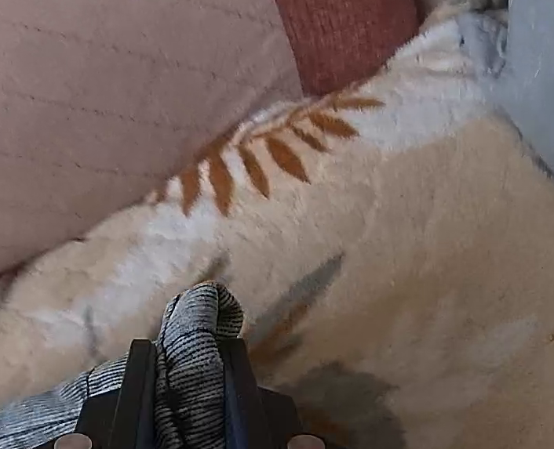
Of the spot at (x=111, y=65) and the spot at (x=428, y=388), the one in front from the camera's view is the spot at (x=428, y=388).
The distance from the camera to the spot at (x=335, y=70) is 257 millimetres.
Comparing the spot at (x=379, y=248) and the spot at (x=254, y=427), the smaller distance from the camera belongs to the spot at (x=254, y=427).
